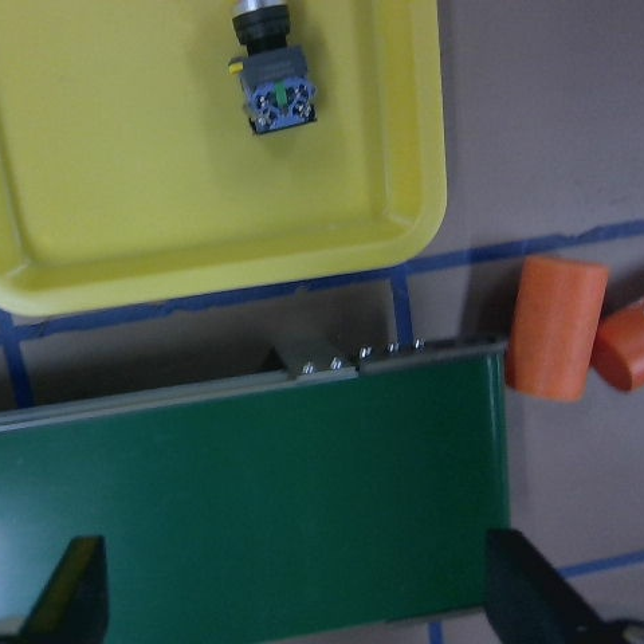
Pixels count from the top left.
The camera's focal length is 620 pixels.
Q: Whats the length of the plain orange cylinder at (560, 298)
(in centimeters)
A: 8 centimeters.
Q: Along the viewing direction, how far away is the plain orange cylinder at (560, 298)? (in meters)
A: 0.35 meters.
